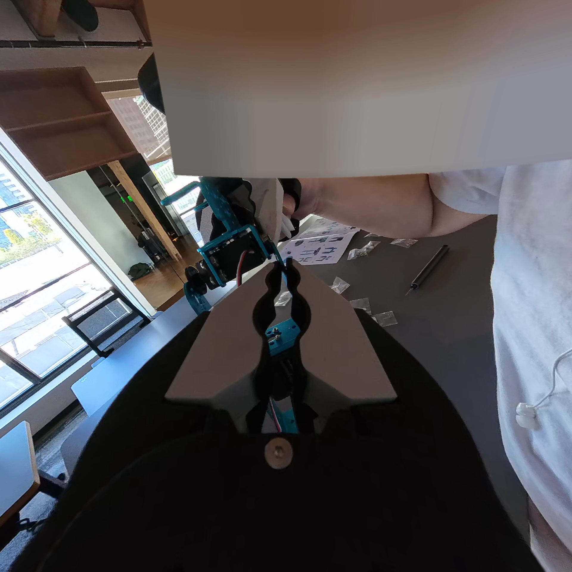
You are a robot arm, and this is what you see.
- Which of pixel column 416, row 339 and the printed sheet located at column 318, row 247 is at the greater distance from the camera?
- The printed sheet located at column 318, row 247.
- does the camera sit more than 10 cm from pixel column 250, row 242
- Yes.
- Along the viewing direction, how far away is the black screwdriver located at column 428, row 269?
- About 51.3 cm.
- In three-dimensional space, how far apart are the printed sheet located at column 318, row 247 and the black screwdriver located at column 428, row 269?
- About 40.4 cm.
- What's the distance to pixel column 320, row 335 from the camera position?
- About 8.4 cm.
